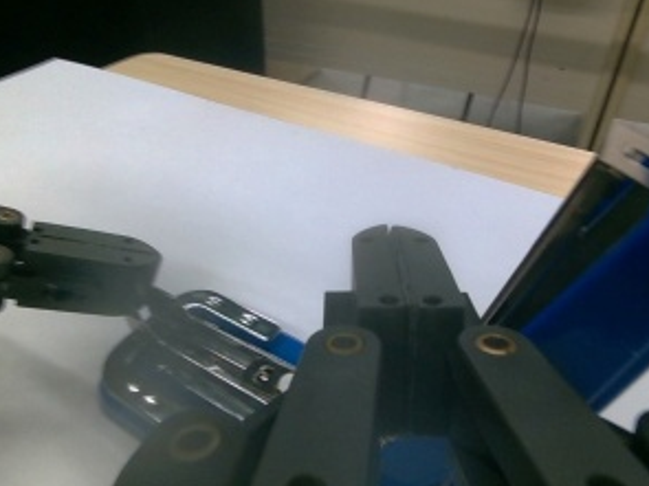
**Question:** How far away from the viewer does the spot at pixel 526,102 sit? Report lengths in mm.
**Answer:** Its depth is about 1278 millimetres.

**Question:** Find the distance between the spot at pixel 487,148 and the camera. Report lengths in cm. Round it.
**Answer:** 34 centimetres, roughly.

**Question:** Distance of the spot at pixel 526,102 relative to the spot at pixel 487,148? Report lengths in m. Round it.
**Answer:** That's roughly 1.08 metres.

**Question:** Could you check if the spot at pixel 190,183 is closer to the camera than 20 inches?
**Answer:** yep

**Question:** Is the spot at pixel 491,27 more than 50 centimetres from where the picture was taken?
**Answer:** yep

